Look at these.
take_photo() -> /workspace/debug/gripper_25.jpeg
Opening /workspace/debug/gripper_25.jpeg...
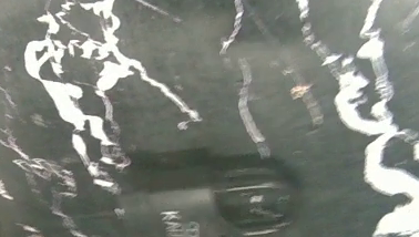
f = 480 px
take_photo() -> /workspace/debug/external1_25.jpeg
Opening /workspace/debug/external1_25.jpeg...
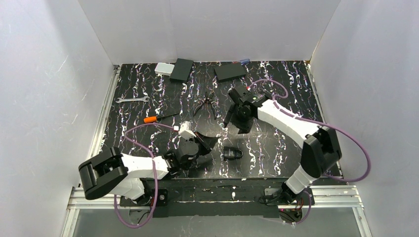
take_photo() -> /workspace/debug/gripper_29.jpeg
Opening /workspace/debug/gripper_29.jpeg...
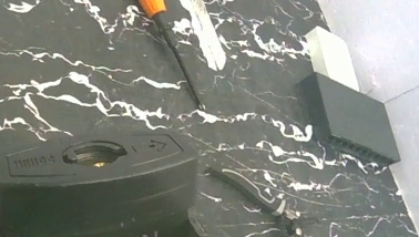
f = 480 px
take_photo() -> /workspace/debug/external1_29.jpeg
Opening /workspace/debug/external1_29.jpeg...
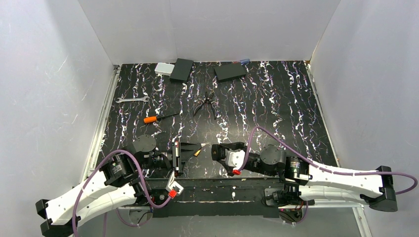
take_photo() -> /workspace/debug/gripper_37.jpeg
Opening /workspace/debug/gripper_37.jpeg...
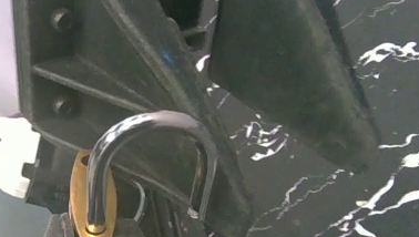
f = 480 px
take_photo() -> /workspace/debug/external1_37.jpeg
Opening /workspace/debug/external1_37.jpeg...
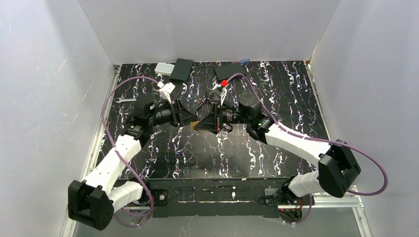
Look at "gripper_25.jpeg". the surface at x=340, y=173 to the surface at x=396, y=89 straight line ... 4.8 centimeters
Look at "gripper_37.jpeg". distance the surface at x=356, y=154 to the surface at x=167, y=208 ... 35.8 centimeters
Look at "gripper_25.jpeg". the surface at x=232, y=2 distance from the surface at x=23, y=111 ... 12.2 centimeters
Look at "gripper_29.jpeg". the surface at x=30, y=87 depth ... 41.0 centimeters
